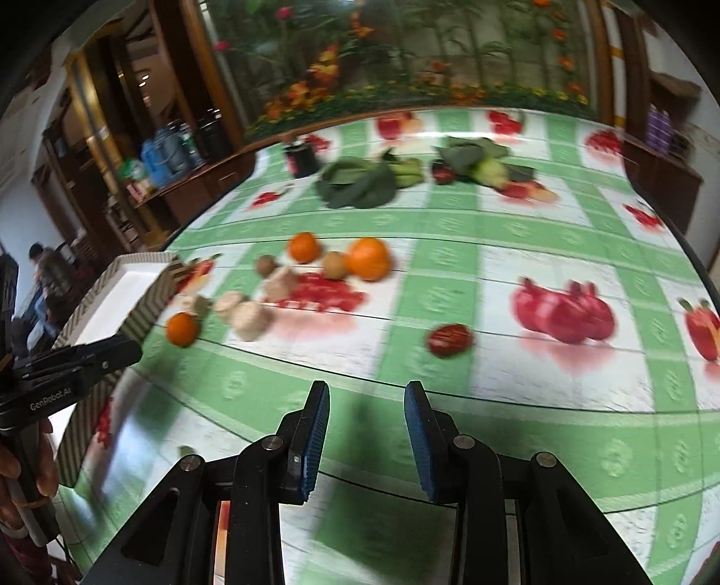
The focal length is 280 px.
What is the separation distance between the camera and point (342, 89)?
919 mm

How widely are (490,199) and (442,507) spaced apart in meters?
0.298

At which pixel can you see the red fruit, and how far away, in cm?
(450, 340), 15.2 cm

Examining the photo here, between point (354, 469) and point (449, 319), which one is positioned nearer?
point (354, 469)

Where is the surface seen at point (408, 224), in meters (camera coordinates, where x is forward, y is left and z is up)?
(0.260, -0.046, 0.095)

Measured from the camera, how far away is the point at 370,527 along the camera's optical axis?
10.6cm

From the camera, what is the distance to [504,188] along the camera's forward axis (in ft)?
0.920

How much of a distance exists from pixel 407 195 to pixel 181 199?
1.583 metres

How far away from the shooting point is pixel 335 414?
15.3cm

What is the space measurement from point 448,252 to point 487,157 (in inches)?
6.43

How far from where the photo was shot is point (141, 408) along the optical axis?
0.182m

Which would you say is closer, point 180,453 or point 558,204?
point 180,453

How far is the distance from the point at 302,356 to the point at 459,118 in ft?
1.504

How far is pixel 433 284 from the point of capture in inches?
7.91

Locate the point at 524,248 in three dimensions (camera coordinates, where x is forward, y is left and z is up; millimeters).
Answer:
(206, -141, 63)

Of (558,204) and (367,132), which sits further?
(367,132)

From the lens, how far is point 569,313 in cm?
15.6

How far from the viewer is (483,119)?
34.4 centimetres
